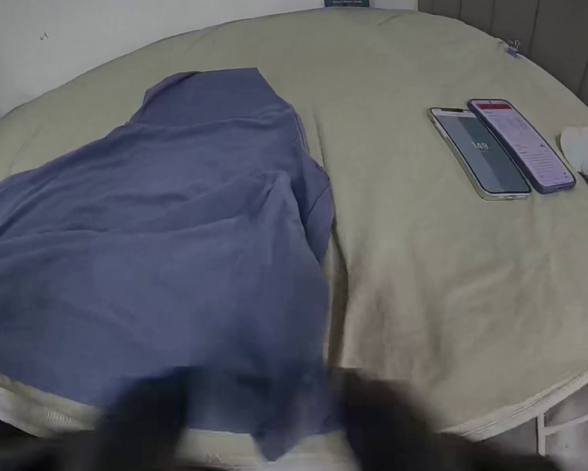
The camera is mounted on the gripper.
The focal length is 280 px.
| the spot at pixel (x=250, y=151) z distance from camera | 0.290 m |
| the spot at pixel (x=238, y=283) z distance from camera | 0.201 m |
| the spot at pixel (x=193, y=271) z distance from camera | 0.209 m |
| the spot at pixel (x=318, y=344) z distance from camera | 0.173 m |
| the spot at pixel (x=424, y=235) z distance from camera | 0.199 m |
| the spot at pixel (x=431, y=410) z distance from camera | 0.130 m |
